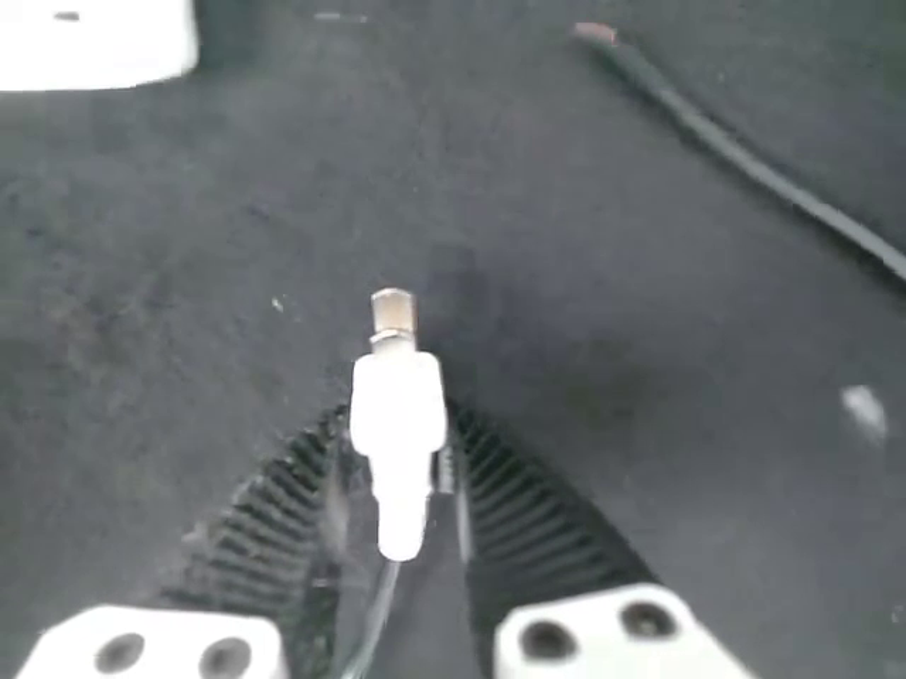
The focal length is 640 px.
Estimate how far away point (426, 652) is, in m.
0.169
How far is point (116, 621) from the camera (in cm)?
7.6
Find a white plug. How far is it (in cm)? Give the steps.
Position in the image: (398, 410)
Opposite edges: (350, 425), (446, 425)
Apparent span = 446 - 350 = 96 px
Actual span ≈ 1.7 cm
Depth = focal length × actual span / apparent span = 640 × 1.7 / 96 = 11.3 cm
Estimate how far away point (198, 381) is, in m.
0.135
